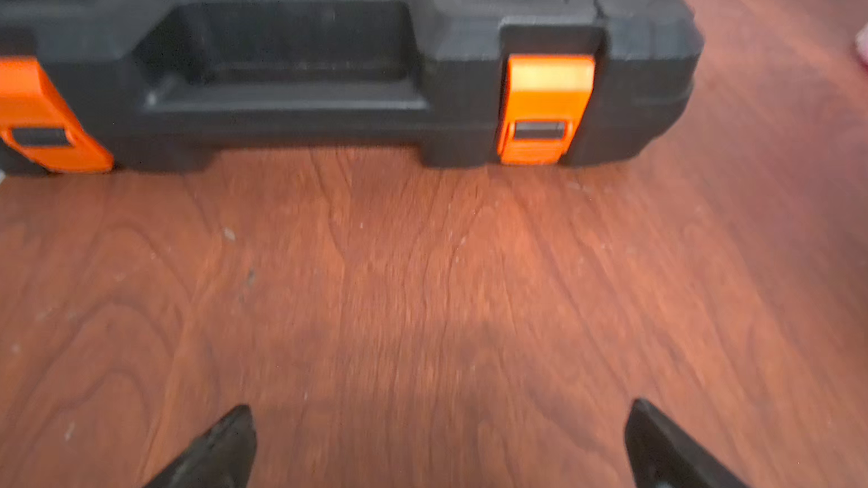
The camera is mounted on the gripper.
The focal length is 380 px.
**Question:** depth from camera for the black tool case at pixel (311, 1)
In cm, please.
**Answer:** 17 centimeters

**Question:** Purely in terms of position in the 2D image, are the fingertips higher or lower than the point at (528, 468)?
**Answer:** higher

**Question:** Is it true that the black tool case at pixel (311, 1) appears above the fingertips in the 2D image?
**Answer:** yes

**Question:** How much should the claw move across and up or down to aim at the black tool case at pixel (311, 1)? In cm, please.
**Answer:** 6 centimeters left, then 9 centimeters up

